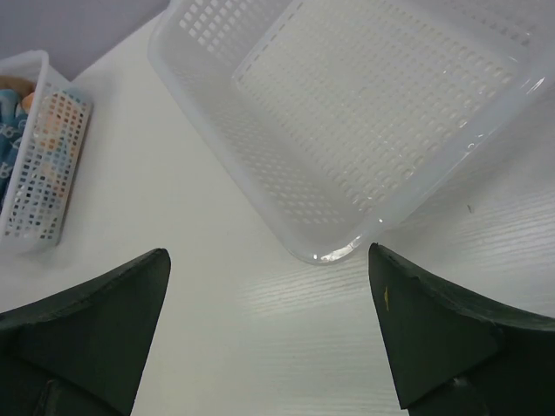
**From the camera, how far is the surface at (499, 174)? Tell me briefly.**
Approximately 268mm.

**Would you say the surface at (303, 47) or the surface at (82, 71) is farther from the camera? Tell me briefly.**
That's the surface at (82, 71).

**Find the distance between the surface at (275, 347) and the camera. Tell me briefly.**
It's about 341mm away.

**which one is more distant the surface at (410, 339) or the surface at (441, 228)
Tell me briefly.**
My answer is the surface at (441, 228).

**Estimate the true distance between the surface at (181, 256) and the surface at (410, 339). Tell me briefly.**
About 368mm apart.

